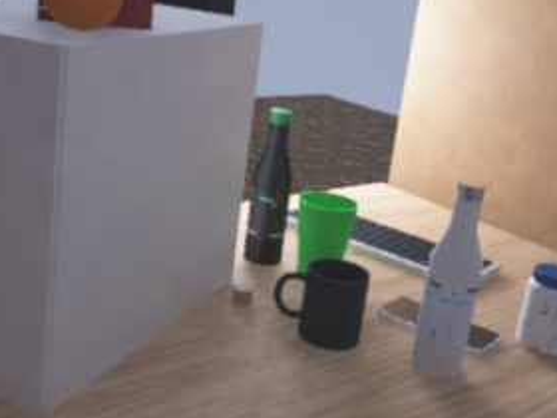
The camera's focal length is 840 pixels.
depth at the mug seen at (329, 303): 102.0 cm
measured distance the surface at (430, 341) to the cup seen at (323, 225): 26.6 cm
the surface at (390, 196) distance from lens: 170.6 cm
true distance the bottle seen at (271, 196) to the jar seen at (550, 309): 40.5 cm
